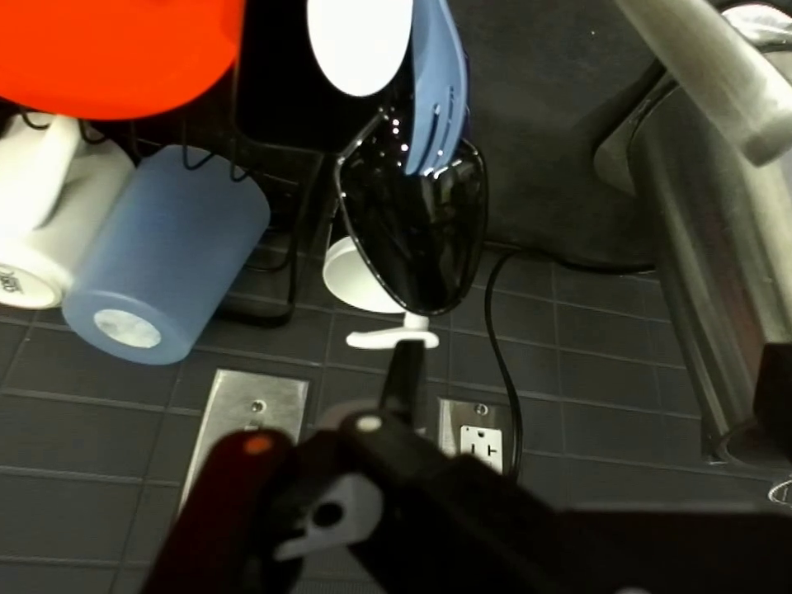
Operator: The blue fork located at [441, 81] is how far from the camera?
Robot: about 19.9 centimetres
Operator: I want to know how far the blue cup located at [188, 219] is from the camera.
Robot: about 36.8 centimetres
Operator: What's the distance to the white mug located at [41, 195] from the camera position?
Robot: about 33.3 centimetres
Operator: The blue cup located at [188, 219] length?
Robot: about 13.6 centimetres
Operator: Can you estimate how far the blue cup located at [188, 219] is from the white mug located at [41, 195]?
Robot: about 7.3 centimetres
